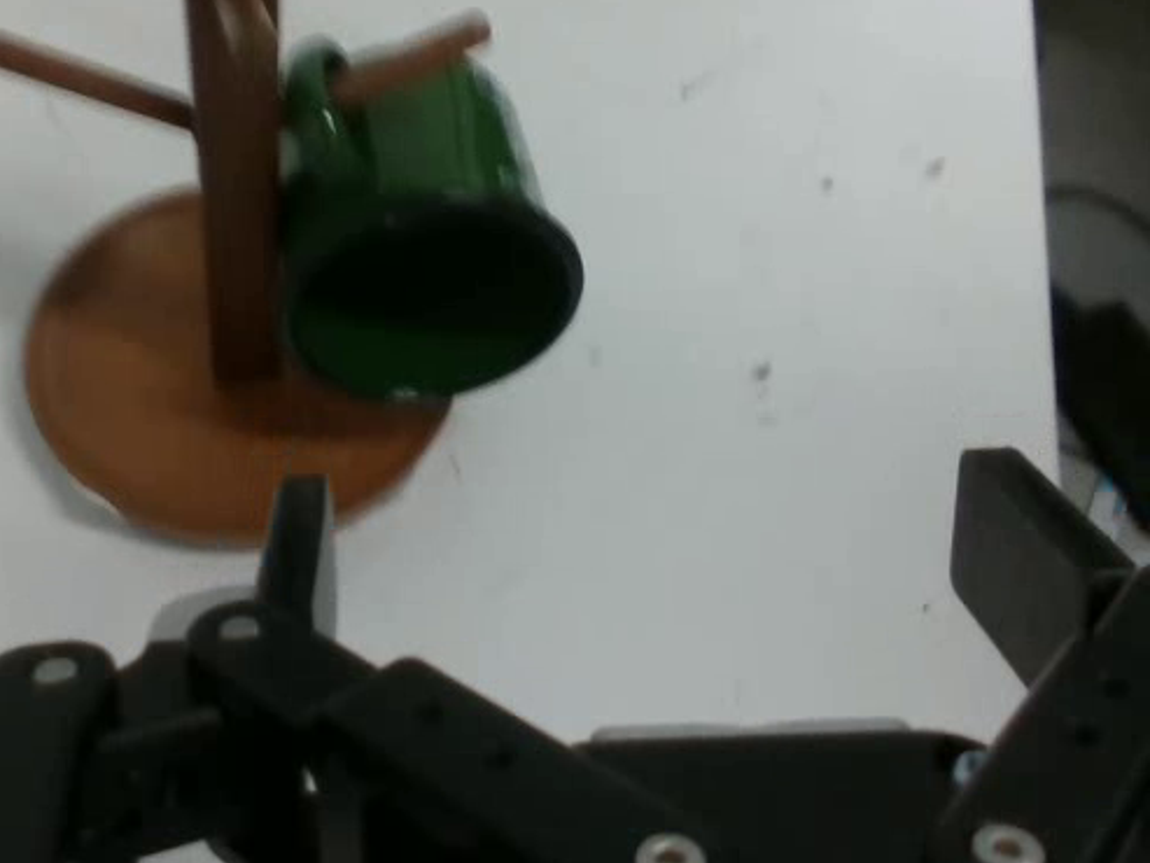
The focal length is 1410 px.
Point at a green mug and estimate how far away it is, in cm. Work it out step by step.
Location: (432, 278)
Endpoints: (283, 220), (554, 220)
Size in the image = 554 - 283 = 271 px
Physical size ≈ 7.6 cm
Depth = focal length × physical size / size in the image = 1410 × 7.6 / 271 = 39.5 cm
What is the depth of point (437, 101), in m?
0.401
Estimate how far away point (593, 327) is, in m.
0.517
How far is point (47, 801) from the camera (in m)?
0.111
